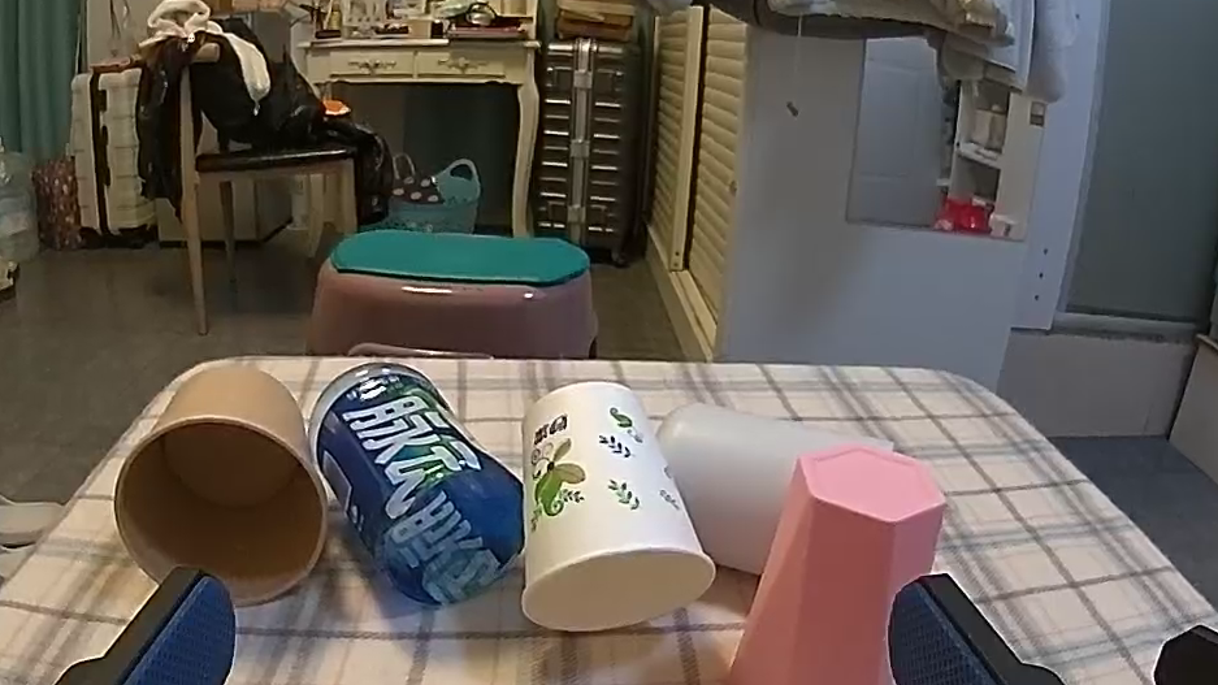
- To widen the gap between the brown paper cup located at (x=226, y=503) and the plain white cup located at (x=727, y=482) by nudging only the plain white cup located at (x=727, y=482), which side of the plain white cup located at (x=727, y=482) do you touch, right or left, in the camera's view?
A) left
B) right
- A
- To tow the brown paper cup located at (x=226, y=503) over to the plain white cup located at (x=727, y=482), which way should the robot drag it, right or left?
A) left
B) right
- B
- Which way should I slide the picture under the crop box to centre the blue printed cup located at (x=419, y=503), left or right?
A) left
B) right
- B
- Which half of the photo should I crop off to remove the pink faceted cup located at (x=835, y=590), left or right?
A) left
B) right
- B
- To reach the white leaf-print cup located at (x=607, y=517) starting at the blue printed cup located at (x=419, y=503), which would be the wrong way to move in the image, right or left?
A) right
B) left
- B
